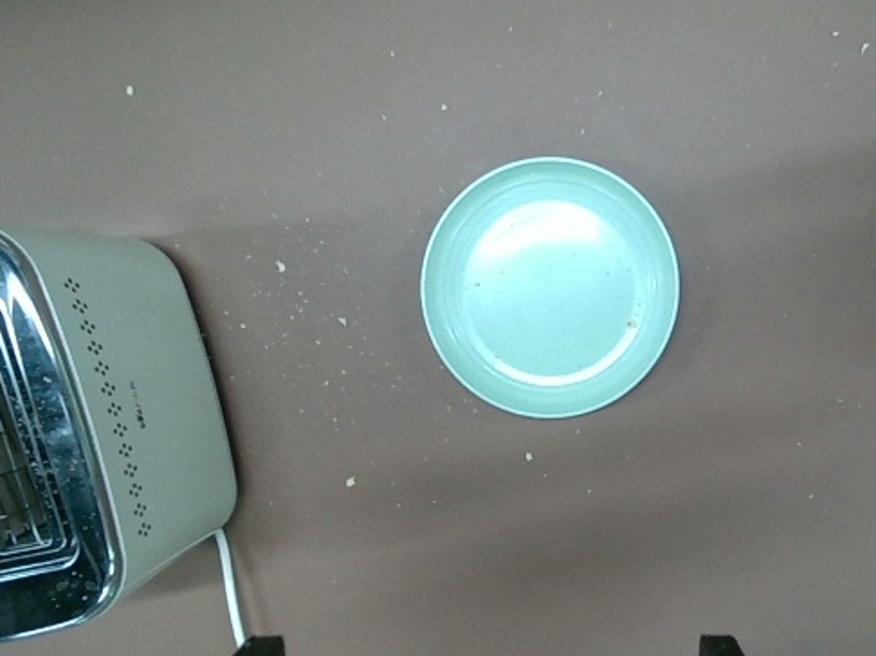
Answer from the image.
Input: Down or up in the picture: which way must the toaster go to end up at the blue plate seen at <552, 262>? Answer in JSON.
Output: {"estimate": "up"}
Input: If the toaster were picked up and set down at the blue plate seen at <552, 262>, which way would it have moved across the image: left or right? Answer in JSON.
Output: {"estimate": "right"}
